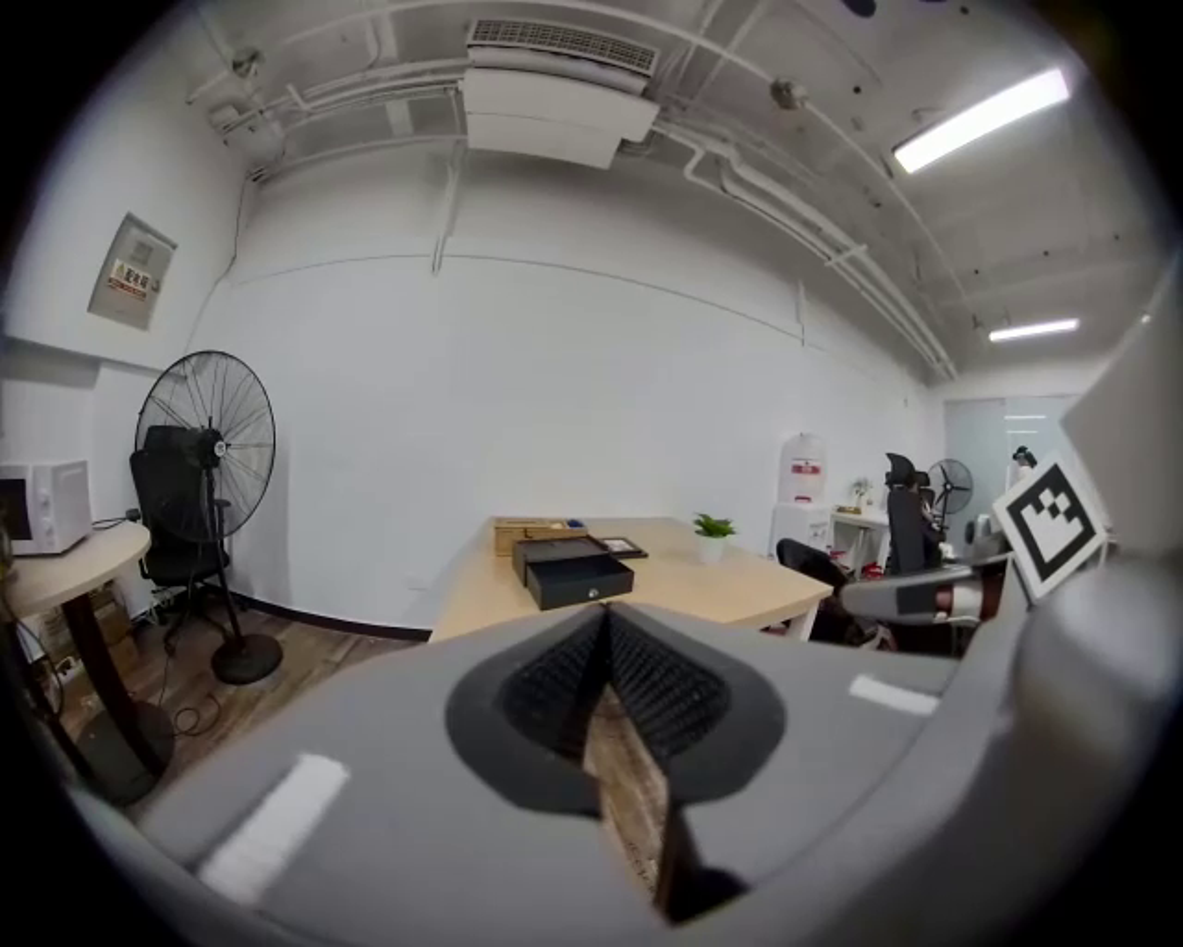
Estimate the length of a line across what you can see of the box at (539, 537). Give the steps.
Physical size ≈ 25.0 cm
Edge pixels: (494, 537), (573, 537)
Size in the image = 573 - 494 = 79 px
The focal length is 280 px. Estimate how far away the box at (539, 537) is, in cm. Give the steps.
Distance = focal length * physical size / size in the image = 280 * 25.0 / 79 = 88.6 cm
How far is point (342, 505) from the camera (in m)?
1.142
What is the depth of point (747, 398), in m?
1.680
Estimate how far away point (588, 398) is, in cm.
142.4
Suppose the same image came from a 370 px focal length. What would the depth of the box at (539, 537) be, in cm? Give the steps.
Distance = focal length * physical size / size in the image = 370 * 25.0 / 79 = 117.1 cm
